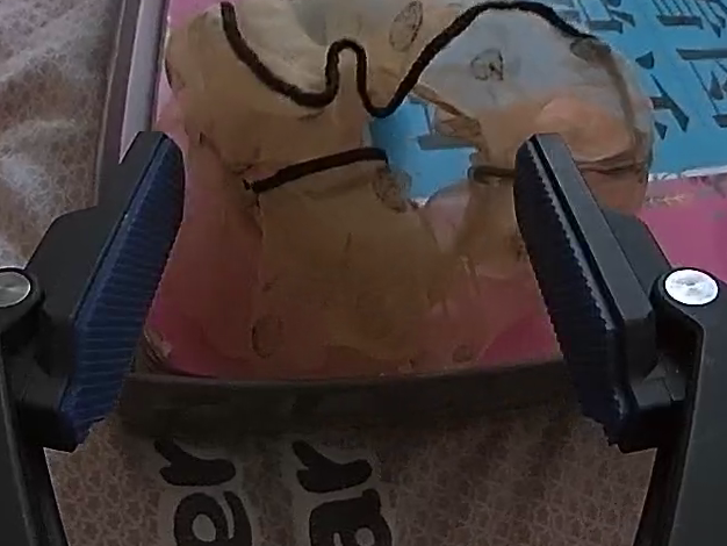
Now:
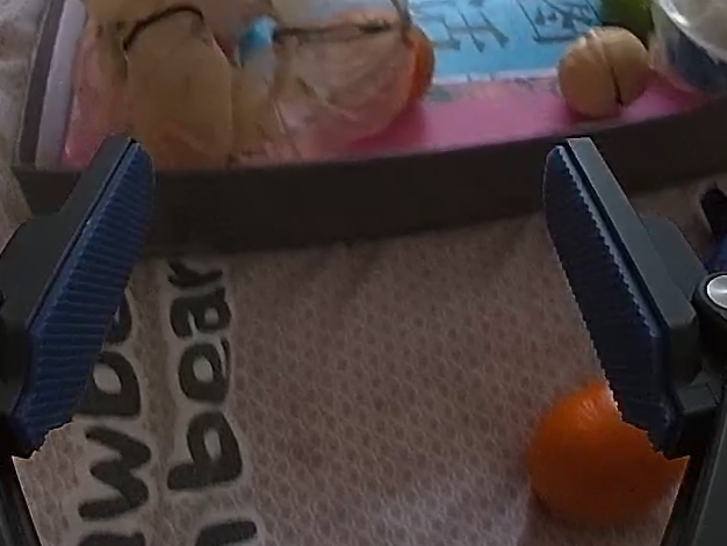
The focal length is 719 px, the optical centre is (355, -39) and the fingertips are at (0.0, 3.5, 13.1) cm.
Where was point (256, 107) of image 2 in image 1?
[436, 261]
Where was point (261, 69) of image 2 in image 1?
[447, 210]
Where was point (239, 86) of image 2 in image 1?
[416, 235]
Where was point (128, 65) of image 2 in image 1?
[260, 208]
